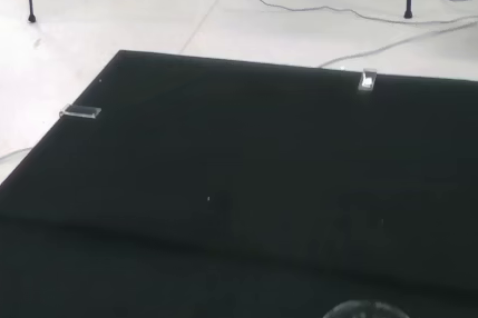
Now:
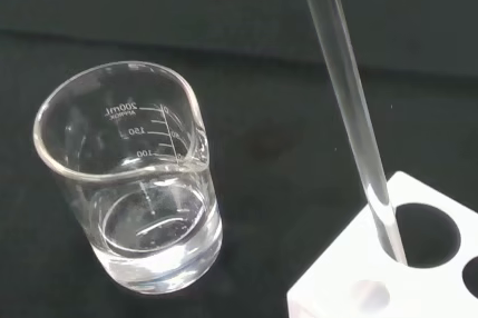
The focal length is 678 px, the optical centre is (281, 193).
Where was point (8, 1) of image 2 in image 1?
[224, 224]
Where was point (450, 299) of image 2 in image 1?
out of view
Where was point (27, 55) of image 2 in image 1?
[244, 267]
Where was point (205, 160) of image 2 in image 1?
out of view
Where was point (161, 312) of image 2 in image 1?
out of view
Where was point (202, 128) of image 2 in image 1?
out of view
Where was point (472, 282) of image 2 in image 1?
out of view
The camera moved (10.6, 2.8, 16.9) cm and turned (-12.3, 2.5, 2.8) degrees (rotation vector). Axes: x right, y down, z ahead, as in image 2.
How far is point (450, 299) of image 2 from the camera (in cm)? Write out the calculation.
In image 1: out of view, so can't triangulate
Depth ≈ 23.4 cm
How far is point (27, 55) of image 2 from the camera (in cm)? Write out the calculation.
In image 1: (244, 267)
Lens distortion: small
Without the rotation = (244, 267) rotated by (12.3, -2.5, -2.8) degrees = (214, 123)
Disparity in x = 214 - 27 = 187 px
Pixels from centre = 214 - 281 = -67 px
Depth = (focal length * move right - pixels from centre * move ahead) / disparity = (678 * 10.6 - (-67) * 16.9) / 187 = (7186.8 - (-1132.3)) / 187 = 8319.1 / 187 = 44.5 cm
